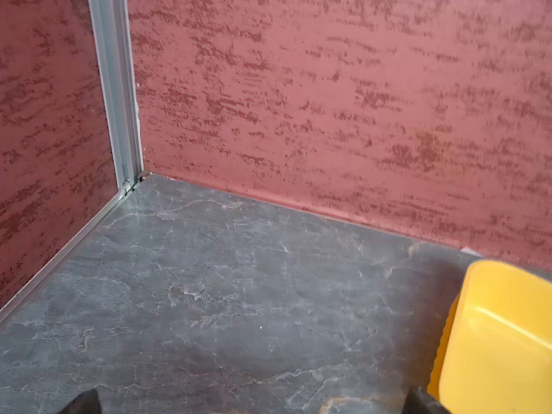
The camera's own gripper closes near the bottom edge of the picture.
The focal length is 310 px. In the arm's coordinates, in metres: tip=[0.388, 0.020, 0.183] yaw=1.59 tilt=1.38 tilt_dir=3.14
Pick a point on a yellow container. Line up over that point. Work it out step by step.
Yellow container: pixel (550, 375)
Where the gripper would land: below the picture
Offset right in the picture ≈ 0.334 m
Offset up in the picture ≈ 0.118 m
Picture right, in the arm's axes = (cos(yaw), sin(yaw)) = (cos(1.59), sin(1.59)) = (-0.019, 1.000)
Picture up, in the arm's axes = (-sin(yaw), cos(yaw)) = (-1.000, -0.019)
Move = offset right * picture right + offset up * picture up = 0.334 * (-0.019, 1.000) + 0.118 * (-1.000, -0.019) = (-0.124, 0.332) m
New position = tip + move = (0.388, 0.020) + (-0.124, 0.332) = (0.264, 0.352) m
Distance to move = sqrt((-0.124)^2 + 0.332^2) = 0.354 m
Lined up before moving (within 0.02 m)? 0.354 >= 0.02, so no
